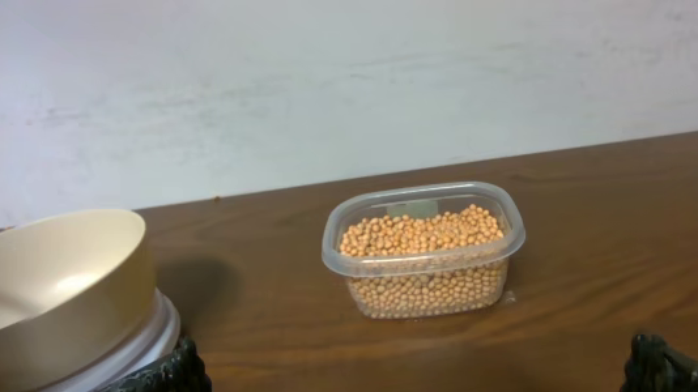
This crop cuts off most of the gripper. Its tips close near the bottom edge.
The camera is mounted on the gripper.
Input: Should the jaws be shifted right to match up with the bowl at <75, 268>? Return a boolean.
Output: False
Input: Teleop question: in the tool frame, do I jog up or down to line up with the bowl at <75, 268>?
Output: Down
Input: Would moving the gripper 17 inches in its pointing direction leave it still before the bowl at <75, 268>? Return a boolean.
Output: False
